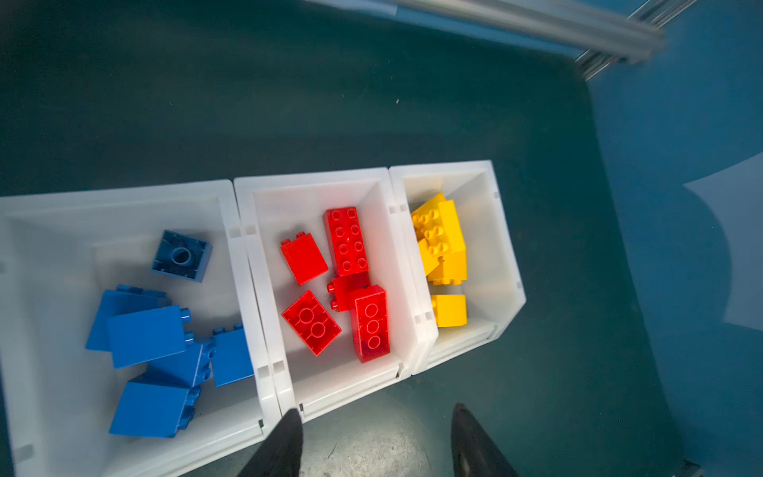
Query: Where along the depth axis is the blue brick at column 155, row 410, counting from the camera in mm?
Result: 186 millimetres.
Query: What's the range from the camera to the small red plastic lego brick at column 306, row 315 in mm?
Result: 245 millimetres.
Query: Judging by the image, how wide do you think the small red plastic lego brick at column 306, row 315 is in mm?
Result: 31 millimetres.
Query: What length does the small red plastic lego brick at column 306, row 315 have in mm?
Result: 47 millimetres.
